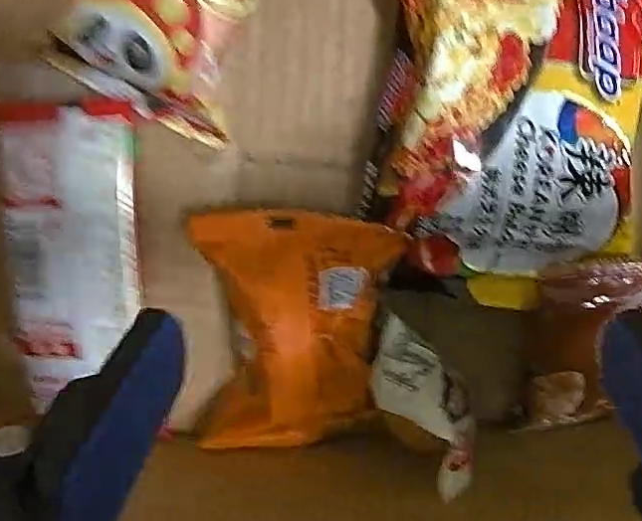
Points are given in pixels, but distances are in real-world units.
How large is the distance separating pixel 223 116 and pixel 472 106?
0.306 ft

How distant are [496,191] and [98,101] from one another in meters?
0.155

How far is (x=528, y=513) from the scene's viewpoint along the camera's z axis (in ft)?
0.631

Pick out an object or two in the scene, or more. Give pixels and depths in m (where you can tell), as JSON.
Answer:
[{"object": "pale green packet", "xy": [422, 387], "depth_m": 0.220}, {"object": "brown biscuit packet", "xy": [586, 337]}, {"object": "yellow noodle pack", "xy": [527, 79], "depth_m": 0.209}, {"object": "red-white packet", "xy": [69, 238], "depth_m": 0.229}, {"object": "orange packet", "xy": [298, 327], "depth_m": 0.232}]

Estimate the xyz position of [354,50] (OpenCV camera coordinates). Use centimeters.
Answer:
(1.3, -8.3, 23.1)

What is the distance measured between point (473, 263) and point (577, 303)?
47 millimetres

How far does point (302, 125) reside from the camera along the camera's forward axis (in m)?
0.231

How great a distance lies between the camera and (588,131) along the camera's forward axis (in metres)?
0.211

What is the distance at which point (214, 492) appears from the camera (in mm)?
214

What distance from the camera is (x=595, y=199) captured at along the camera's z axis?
0.216m

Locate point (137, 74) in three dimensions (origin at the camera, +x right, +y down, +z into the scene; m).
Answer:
(-0.069, -0.066, 0.211)

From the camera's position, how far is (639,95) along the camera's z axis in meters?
0.212

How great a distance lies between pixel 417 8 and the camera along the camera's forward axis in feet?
0.703

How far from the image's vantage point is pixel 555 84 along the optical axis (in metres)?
0.209

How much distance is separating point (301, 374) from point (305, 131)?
0.308 feet
